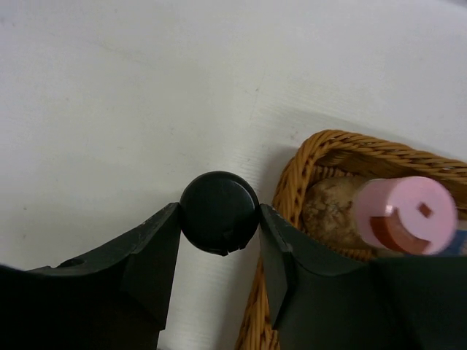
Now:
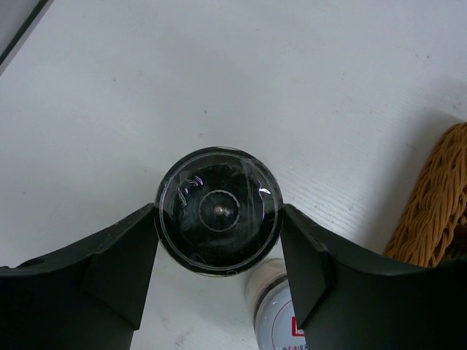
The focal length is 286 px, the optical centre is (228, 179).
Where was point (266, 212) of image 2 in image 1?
moved
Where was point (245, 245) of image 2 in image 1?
moved
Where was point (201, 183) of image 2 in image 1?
moved
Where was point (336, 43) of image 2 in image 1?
[158, 95]
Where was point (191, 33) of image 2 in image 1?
out of view
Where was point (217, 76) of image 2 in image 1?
[31, 163]
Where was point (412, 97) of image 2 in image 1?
[248, 136]
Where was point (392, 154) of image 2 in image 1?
hidden
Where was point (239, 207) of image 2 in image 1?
moved
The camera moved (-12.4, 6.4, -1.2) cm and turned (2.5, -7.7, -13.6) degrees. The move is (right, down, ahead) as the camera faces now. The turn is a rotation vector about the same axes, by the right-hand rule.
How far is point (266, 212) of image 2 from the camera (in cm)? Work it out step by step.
Same point in image 1: it moved, so can't triangulate
Estimated depth ~ 13.7 cm
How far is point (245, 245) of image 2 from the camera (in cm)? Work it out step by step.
Same point in image 1: it moved, so can't triangulate
Estimated depth ~ 13.4 cm
